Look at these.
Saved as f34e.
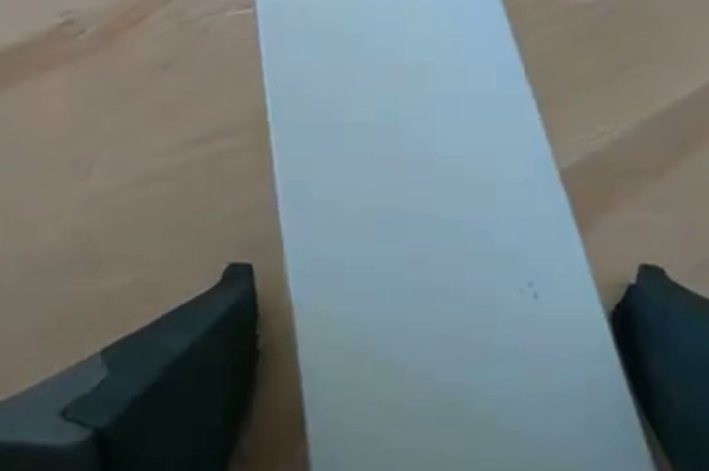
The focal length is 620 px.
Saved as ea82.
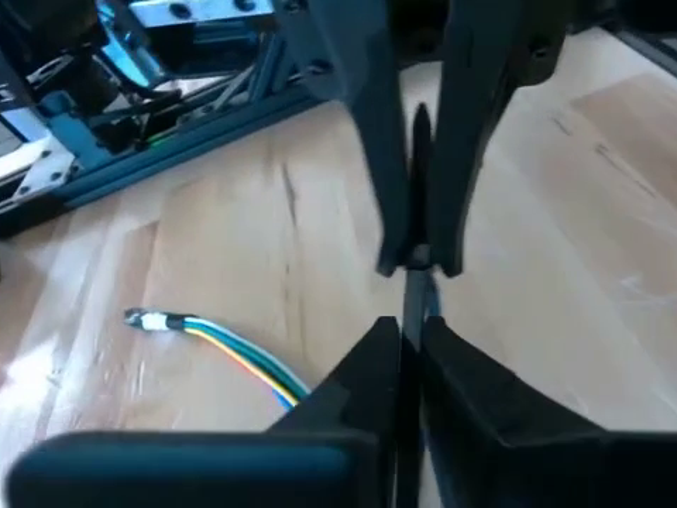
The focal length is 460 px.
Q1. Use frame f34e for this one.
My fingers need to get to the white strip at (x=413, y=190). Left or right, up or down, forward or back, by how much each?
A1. left 0.4 centimeters, up 2.0 centimeters and forward 0.3 centimeters

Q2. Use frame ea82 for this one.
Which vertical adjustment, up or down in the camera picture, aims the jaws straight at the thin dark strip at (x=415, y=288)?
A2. up

